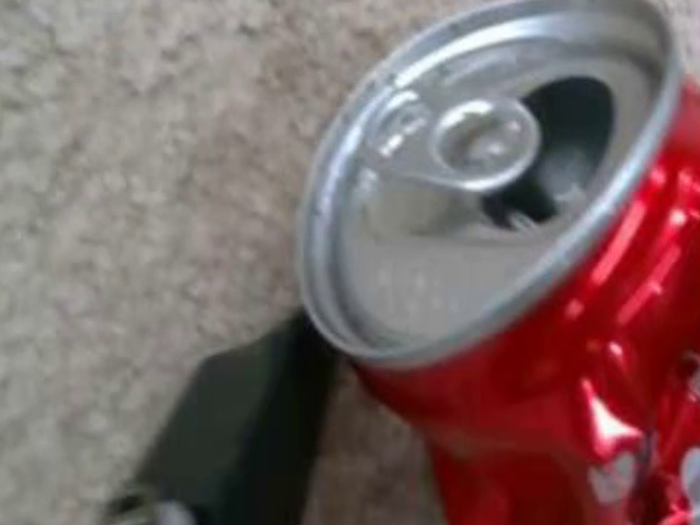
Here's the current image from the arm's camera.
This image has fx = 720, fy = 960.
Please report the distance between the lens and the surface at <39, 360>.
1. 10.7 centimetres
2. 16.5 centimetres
1
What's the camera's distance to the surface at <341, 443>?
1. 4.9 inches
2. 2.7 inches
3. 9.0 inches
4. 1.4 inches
1
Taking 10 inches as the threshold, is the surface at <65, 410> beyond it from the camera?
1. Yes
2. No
2
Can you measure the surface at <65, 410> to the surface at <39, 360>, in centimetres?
0.6 centimetres
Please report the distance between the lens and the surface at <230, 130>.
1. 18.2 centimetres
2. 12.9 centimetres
2
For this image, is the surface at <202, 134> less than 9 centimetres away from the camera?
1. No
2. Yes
1
